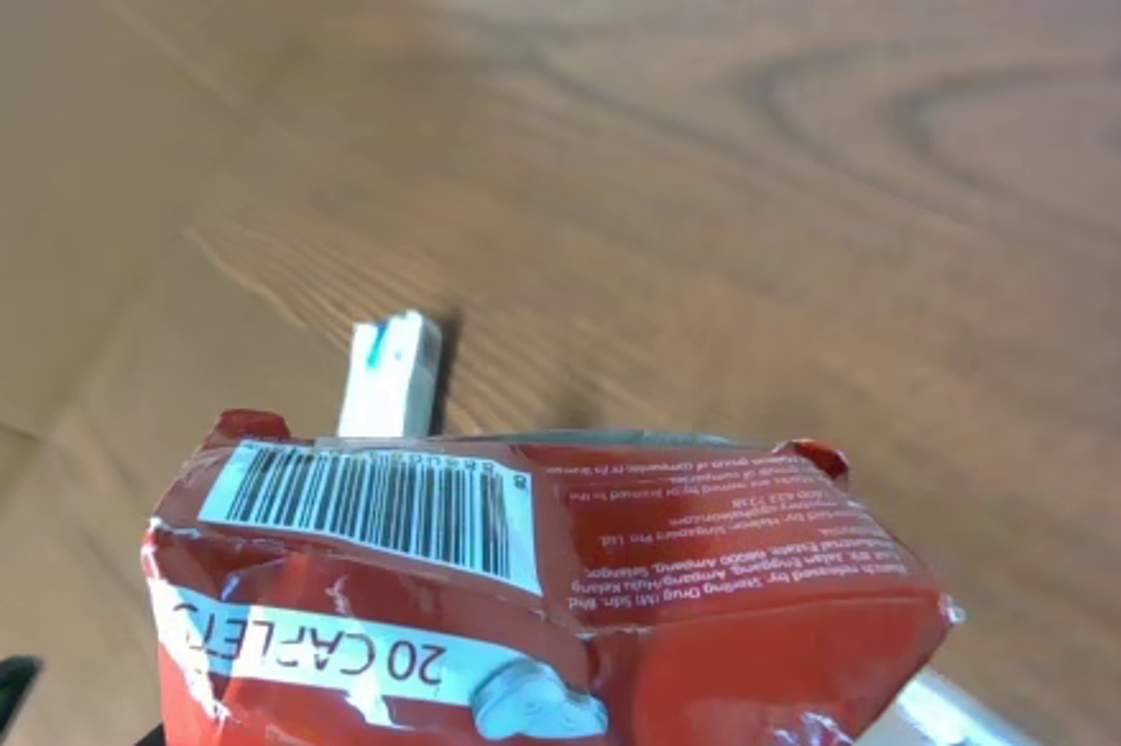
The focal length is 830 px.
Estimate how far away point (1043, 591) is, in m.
0.285
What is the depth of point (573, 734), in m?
0.064
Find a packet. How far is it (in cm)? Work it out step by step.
Pixel: (534, 655)
Edge pixels: (162, 665), (920, 665)
Apparent size = 920 - 162 = 758 px
Real size: about 6.4 cm
Distance from the camera = focal length * real size / apparent size = 830 * 6.4 / 758 = 7.0 cm
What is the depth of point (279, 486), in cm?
8.0
